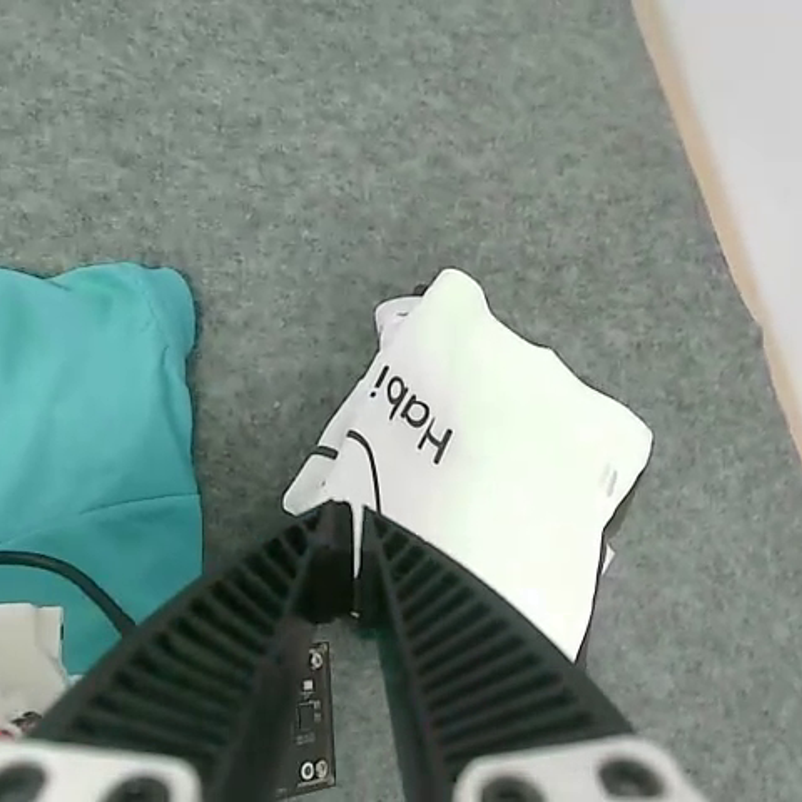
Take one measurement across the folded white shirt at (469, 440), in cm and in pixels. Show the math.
Real size ≈ 13.9 cm
Endpoints: (358, 383), (614, 516)
Size in pixels = sqrt((614 - 358)^2 + (516 - 383)^2) = 288 px
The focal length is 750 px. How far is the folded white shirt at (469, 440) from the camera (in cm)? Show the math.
Distance = focal length * real size / size in pixels = 750 * 13.9 / 288 = 36.2 cm
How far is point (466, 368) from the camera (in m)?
0.364
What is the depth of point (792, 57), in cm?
47.9
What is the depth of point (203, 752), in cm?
7.9
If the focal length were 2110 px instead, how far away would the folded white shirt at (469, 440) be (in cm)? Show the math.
Distance = focal length * real size / size in pixels = 2110 * 13.9 / 288 = 101.8 cm
